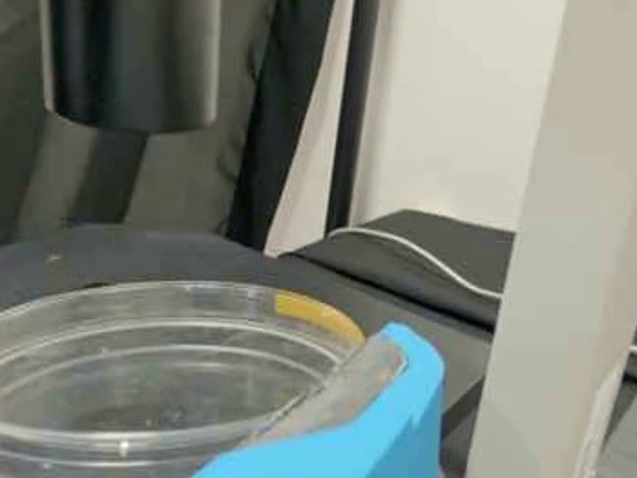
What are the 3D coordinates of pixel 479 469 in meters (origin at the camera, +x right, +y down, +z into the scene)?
(0.035, 0.050, 0.174)

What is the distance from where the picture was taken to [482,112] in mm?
993

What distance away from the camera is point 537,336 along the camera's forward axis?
0.158m

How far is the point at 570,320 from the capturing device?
0.153m

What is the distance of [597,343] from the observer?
152 millimetres

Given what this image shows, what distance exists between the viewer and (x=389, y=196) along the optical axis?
109.6cm

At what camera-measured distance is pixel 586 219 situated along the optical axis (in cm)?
14.6

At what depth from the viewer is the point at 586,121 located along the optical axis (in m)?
0.142

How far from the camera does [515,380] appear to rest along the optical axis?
163mm

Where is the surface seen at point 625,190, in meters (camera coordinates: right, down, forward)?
(0.054, -0.009, 0.141)

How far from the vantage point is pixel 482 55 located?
0.978m
